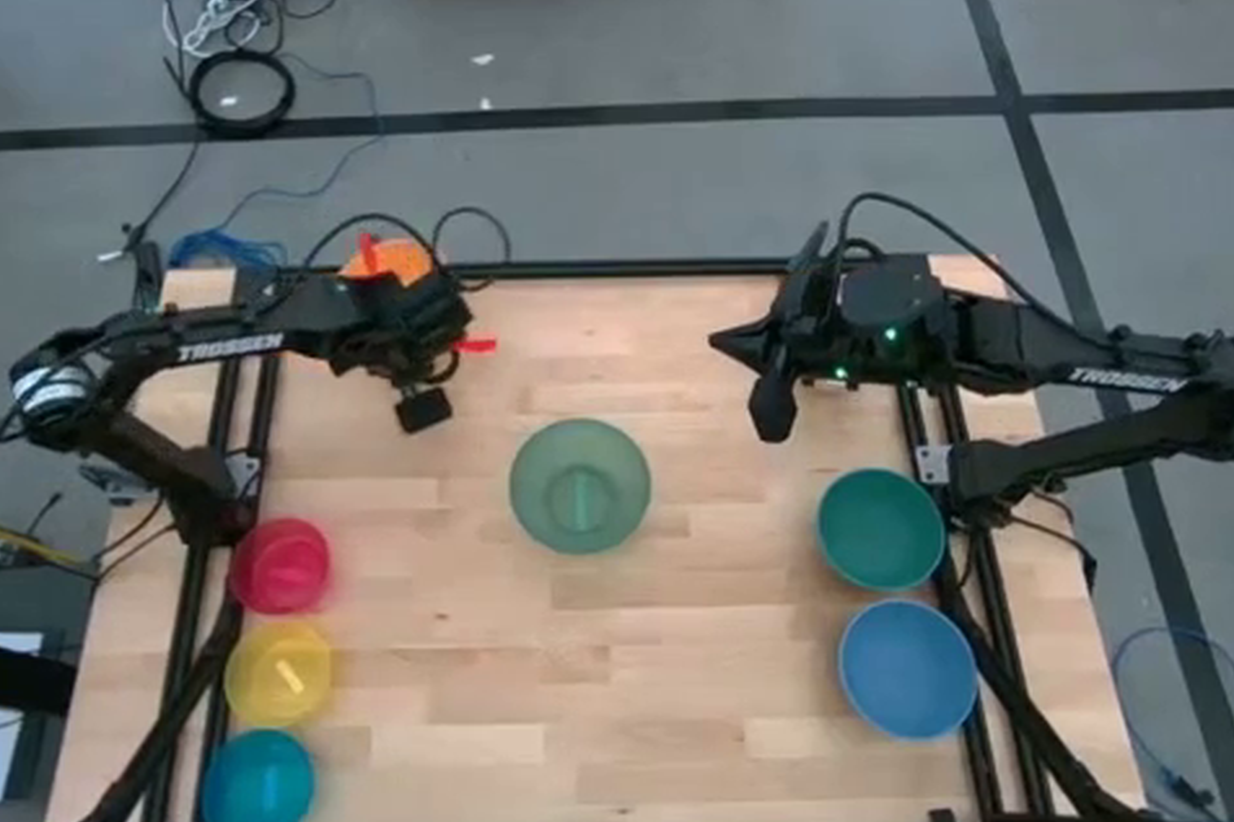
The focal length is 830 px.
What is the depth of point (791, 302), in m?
0.702
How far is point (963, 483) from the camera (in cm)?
91.4
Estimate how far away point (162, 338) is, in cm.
69.1
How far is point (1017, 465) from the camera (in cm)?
88.2
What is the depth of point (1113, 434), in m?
0.804
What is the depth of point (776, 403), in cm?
71.8
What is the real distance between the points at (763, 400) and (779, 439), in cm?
4.9
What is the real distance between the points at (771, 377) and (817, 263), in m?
0.139
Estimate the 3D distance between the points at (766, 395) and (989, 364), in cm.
17.7
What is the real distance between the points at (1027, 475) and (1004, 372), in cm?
26.7
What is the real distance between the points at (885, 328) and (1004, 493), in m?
0.376
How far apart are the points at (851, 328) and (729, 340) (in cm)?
11.9
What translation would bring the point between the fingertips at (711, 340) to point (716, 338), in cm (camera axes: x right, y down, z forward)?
0.3, -0.2, -1.0
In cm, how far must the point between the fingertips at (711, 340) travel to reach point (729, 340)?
2.7
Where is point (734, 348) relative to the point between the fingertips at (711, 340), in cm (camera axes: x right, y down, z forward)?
1.8, 0.9, -2.6
